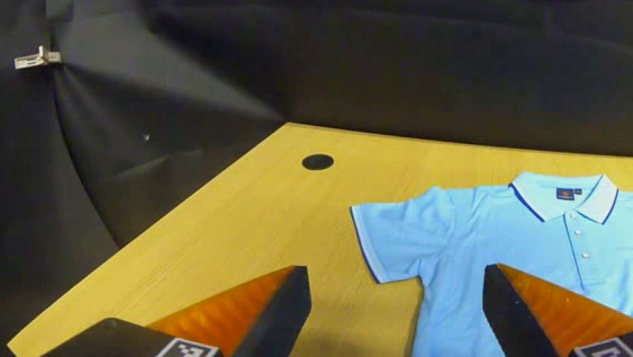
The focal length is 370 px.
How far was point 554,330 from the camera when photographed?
89mm

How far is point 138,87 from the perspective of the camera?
61.5 centimetres

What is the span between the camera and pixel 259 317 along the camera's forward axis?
12.2cm

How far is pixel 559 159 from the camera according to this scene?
496 millimetres

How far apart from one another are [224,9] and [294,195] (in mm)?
359

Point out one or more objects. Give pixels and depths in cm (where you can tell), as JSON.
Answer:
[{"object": "light yellow wooden table", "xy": [267, 226], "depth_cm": 45.7}, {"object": "shirt", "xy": [548, 260], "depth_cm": 32.9}, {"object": "desk", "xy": [220, 238], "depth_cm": 44.2}, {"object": "black cloth wall", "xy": [400, 57], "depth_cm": 49.9}, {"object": "pale metal clip", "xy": [36, 60]}]

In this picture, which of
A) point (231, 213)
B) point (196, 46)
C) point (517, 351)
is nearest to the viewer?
point (517, 351)

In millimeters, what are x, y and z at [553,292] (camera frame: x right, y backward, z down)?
(85, -113, 55)

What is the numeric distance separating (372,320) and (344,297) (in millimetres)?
41

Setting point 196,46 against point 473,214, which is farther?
point 196,46

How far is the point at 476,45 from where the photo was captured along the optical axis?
0.436 m

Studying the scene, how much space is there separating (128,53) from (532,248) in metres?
0.727

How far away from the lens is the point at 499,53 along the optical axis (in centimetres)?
43.1

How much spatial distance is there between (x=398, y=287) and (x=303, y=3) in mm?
449

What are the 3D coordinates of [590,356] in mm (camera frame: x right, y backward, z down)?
(64, -64, 59)

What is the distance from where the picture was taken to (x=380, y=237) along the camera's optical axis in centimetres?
42.2

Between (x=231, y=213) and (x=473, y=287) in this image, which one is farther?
(x=231, y=213)

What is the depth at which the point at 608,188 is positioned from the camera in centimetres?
39.9
